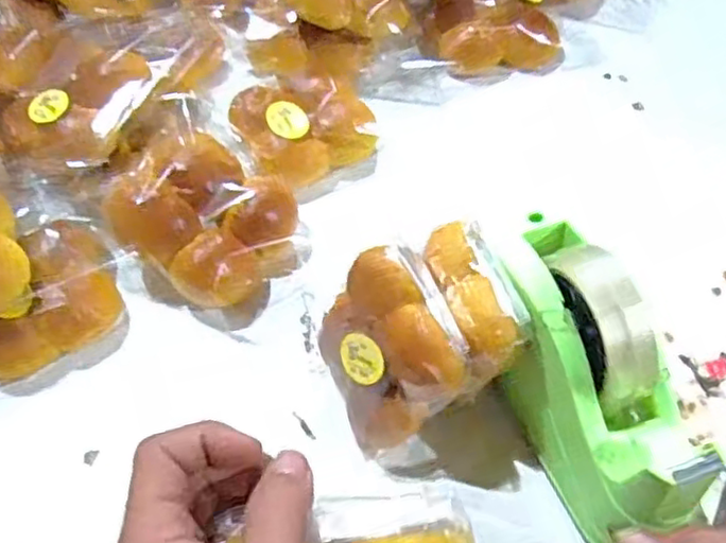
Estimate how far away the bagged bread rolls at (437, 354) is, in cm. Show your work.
Endpoints: (331, 373), (509, 278)
Physical size: about 12.5 cm
Size in pixels = sqrt((509 - 331)^2 + (373 - 278)^2) = 202 px
Focal length: about 710 px
Depth = focal length * physical size / size in pixels = 710 * 12.5 / 202 = 43.9 cm
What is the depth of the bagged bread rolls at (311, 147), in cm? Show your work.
Endpoints: (257, 84), (324, 190)
Physical size: about 10.0 cm
Size in pixels = sqrt((324 - 257)^2 + (190 - 84)^2) = 125 px
Depth = focal length * physical size / size in pixels = 710 * 10.0 / 125 = 56.8 cm
